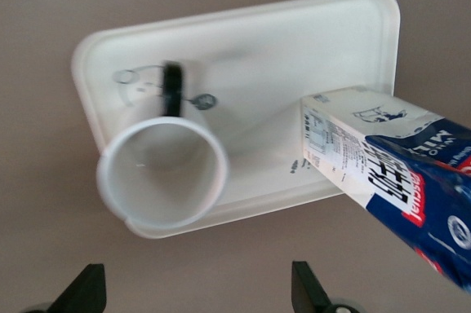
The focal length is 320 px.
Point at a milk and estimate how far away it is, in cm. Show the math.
Location: (397, 172)
Edge pixels: (374, 214), (451, 122)
Apparent size = sqrt((451 - 374)^2 + (214 - 122)^2) = 120 px
True size: about 9.0 cm
Depth = focal length * true size / apparent size = 320 * 9.0 / 120 = 24.0 cm
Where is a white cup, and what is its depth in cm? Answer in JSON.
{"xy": [162, 175], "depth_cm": 32.2}
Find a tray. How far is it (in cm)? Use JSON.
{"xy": [283, 41], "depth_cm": 29.7}
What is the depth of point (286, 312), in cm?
45.5
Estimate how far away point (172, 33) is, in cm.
27.5
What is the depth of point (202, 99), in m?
0.304
